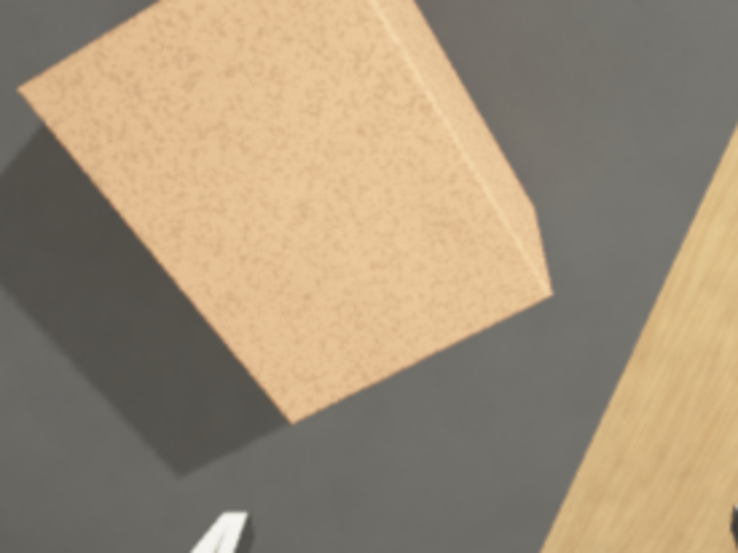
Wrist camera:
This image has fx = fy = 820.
Question: Which is nearer in depth, the surface at 436,159 or the surface at 527,412?
Answer: The surface at 436,159 is the nearer one.

Question: Estimate the real-world distance between the box seen at 304,162 and the surface at 411,401.
Answer: Just about 107 millimeters.

Question: Is the box seen at 304,162 in excess of 98 millimeters from the lens?
Answer: Yes

Question: How far away from the viewer does the surface at 401,425 sit?
Answer: Around 254 millimeters.

Question: Camera distance of the surface at 288,497?
Answer: 271 millimeters, roughly.

Question: depth from camera for the surface at 411,401
Answer: 250 millimeters.

